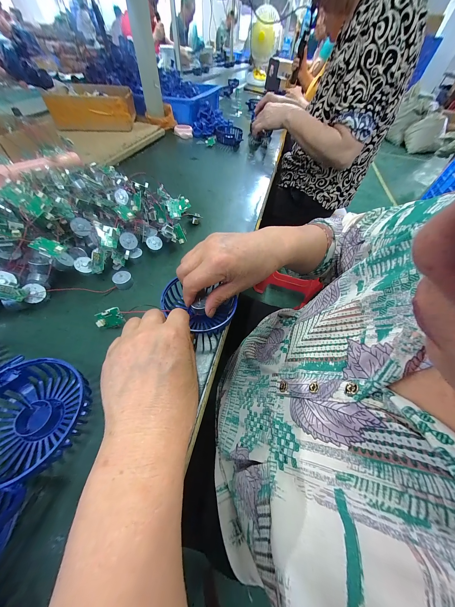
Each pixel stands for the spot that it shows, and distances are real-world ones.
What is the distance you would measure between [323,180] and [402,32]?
29.8 centimetres

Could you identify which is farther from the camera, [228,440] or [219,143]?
[219,143]

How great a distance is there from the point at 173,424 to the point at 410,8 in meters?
0.812

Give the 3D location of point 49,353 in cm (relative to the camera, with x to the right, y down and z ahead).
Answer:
(-19.6, 5.5, 21.1)

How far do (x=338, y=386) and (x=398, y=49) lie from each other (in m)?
0.698

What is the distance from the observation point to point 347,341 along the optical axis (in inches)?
8.32

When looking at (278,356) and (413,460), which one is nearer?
(413,460)

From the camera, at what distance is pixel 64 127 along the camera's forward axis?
0.498m

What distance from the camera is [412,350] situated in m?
0.142

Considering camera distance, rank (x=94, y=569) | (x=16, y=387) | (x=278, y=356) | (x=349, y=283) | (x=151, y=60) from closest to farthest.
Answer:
(x=94, y=569)
(x=16, y=387)
(x=349, y=283)
(x=278, y=356)
(x=151, y=60)

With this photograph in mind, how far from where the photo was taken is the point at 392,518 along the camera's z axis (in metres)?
0.113

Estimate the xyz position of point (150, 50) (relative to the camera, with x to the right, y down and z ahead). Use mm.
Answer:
(-194, -634, 480)

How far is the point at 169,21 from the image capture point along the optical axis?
127.8cm

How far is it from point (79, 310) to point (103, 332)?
0.165ft

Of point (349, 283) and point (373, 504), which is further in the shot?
point (349, 283)

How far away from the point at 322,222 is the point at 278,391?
0.269m

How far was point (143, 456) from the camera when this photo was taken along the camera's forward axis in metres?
0.116

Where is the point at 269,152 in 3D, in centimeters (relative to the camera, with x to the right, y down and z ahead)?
(13.5, -48.6, 61.7)

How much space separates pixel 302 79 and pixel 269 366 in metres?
1.660

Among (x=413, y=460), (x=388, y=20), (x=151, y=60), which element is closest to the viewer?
(x=413, y=460)

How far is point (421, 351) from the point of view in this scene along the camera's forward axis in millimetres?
140

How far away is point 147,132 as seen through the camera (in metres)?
0.549

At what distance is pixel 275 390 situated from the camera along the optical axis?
0.839 feet
